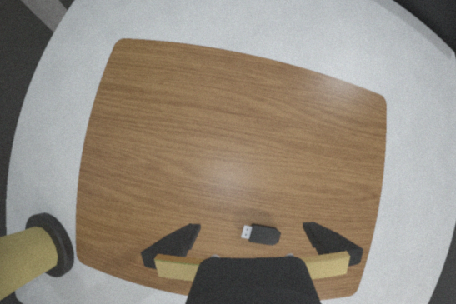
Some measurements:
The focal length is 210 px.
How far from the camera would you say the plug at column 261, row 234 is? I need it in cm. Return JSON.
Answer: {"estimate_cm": 21.2}
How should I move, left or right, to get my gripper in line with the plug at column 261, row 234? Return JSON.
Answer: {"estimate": "right"}
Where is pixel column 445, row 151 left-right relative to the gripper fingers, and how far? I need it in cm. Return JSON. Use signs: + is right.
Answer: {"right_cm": 37.8}
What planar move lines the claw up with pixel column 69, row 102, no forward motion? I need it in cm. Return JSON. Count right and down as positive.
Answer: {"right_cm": -23.7, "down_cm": -10.7}
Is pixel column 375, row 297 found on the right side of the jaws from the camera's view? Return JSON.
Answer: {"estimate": true}
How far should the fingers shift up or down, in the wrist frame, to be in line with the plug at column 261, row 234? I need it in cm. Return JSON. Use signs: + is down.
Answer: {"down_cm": 4.5}
